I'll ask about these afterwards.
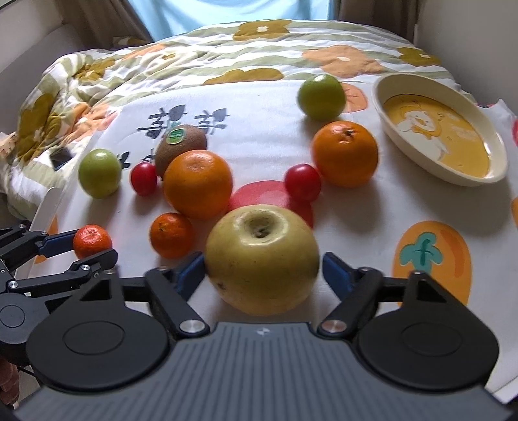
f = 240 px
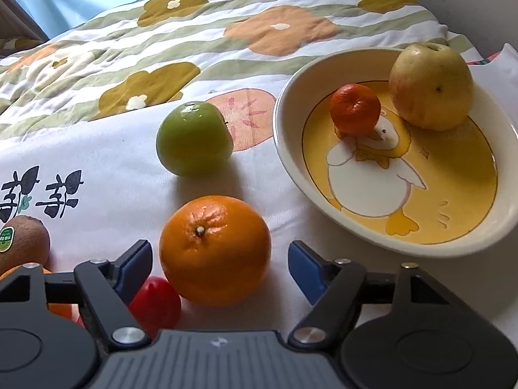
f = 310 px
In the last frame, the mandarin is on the right.
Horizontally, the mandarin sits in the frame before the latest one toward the left.
